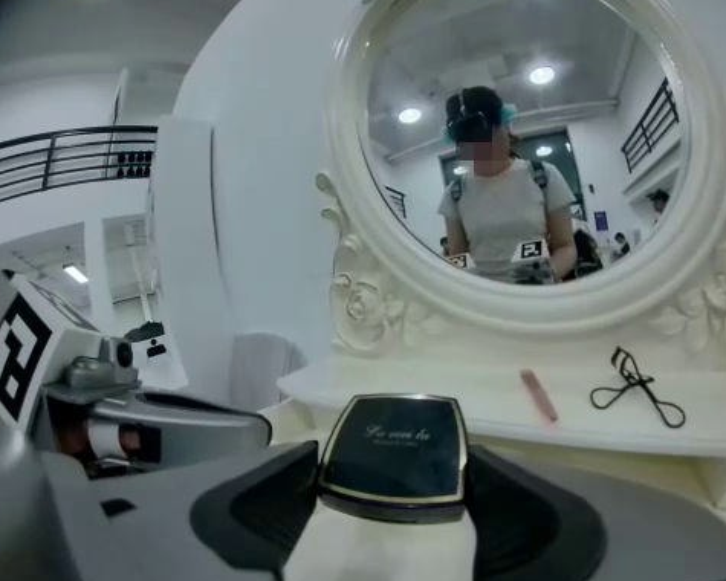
* **spatial distance the compact at pixel (396, 453) to the spot at pixel (219, 153):** 120 centimeters
* **the compact at pixel (396, 453) distance from viewpoint:** 9 centimeters
* **farthest of the spot at pixel (219, 153) and the spot at pixel (466, 460):** the spot at pixel (219, 153)
* **how much farther the spot at pixel (269, 196) is than the spot at pixel (521, 468):** 55 centimeters
